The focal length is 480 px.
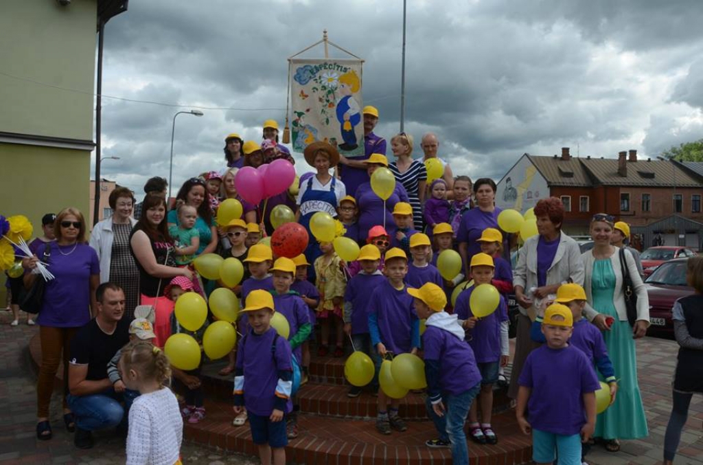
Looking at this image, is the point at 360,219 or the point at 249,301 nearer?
the point at 249,301

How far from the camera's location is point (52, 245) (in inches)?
170

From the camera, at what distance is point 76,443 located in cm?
404

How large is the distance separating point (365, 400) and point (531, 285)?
1.82 m

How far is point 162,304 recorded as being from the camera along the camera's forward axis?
4.35 m

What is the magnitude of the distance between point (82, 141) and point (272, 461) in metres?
10.5

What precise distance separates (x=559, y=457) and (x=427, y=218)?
3517 millimetres

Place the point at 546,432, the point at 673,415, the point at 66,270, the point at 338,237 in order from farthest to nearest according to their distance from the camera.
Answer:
the point at 338,237
the point at 66,270
the point at 673,415
the point at 546,432

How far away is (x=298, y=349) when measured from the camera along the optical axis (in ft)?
13.7

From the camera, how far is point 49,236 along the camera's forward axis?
7.71 metres

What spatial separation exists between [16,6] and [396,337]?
12033 mm

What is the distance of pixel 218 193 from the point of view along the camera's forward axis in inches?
262

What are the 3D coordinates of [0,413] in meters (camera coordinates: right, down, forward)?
(-3.53, 1.82, 4.83)

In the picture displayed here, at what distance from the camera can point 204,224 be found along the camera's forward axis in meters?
5.32

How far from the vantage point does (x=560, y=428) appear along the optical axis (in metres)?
2.95

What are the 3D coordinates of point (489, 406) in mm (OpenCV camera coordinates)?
(1160, 1464, 4047)

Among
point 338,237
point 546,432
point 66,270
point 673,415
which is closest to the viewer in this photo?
point 546,432

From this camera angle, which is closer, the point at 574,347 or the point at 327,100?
the point at 574,347

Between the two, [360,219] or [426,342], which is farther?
[360,219]

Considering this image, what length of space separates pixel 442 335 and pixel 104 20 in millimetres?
14079

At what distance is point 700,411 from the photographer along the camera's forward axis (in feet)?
17.1

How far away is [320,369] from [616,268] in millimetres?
2910

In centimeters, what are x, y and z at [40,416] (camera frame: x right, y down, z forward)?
(-276, 163, 426)
